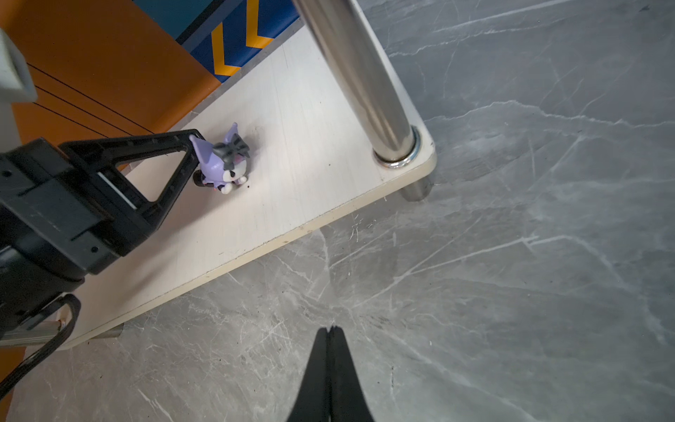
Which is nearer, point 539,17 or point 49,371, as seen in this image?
point 539,17

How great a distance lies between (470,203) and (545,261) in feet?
0.18

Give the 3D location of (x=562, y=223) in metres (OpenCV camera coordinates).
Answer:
(0.151, 0.011, 0.154)

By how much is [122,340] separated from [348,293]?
0.36 metres

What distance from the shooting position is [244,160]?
8.34 inches

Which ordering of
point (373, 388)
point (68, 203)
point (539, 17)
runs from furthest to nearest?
point (539, 17), point (373, 388), point (68, 203)

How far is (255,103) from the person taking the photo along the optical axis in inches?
9.75

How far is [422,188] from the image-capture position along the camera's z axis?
19.0 centimetres

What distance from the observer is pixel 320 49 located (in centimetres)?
8.5

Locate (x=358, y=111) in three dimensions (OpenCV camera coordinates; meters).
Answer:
(0.013, -0.041, 0.111)

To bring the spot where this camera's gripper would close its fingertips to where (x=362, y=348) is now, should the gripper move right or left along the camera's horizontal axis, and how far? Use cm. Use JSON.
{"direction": "right", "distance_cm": 2.6}

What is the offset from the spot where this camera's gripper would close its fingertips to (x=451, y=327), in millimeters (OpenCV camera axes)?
(84, 28, 70)

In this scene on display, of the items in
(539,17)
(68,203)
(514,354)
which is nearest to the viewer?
(68,203)

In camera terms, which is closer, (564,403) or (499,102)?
(564,403)

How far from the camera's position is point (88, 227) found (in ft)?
0.40

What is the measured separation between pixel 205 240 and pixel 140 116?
1.453ft

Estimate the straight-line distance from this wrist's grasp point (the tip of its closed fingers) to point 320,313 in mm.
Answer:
125

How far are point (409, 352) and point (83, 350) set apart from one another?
1.722 ft

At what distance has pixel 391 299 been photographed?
189 millimetres

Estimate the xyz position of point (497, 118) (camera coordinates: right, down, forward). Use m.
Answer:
(0.136, -0.067, 0.192)

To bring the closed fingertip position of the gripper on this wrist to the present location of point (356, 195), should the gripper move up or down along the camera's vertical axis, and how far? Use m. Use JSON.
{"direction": "up", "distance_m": 0.057}

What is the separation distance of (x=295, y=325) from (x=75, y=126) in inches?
23.72

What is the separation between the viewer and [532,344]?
144 mm

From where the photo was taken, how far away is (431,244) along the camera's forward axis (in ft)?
0.61

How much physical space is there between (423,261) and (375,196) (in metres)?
0.07

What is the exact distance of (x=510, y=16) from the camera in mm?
213

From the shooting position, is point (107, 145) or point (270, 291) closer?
point (107, 145)
